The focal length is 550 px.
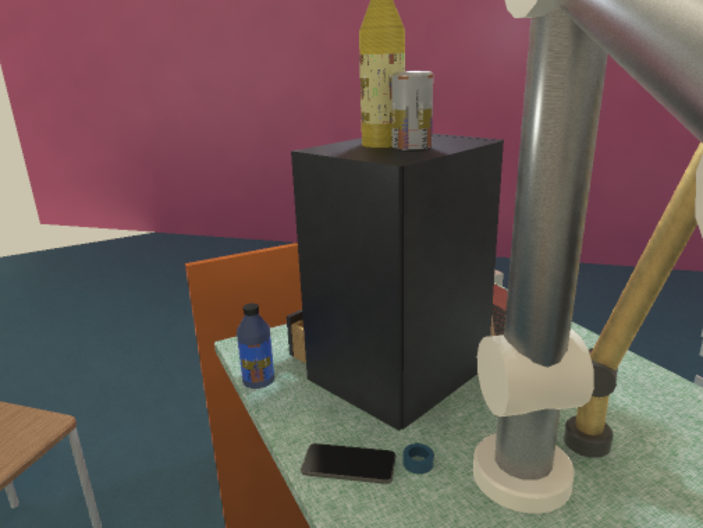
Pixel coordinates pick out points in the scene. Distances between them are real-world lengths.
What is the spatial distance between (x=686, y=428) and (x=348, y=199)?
27.15 inches

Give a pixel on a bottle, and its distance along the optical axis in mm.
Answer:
[379,56], 890 mm

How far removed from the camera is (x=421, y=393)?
96.6cm

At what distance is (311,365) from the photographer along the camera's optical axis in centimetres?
108.3

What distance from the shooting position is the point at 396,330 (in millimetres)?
883

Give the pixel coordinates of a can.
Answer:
(412, 110)

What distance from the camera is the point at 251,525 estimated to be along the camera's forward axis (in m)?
1.723

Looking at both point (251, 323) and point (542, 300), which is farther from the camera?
point (251, 323)

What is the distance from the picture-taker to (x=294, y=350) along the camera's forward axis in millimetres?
1153

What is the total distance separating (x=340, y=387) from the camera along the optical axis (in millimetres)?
1035

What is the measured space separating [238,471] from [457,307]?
1000mm

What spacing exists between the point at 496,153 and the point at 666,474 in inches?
22.50

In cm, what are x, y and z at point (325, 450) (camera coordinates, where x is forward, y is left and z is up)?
(89.4, 4.4, -30.6)

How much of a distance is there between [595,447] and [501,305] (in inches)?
21.17

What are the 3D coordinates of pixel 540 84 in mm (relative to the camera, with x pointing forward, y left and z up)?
(603, -207, 196)

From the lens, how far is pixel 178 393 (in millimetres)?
2694

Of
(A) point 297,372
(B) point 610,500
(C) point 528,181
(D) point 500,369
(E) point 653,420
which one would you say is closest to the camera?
(C) point 528,181

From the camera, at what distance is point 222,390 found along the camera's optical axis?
1.524 metres
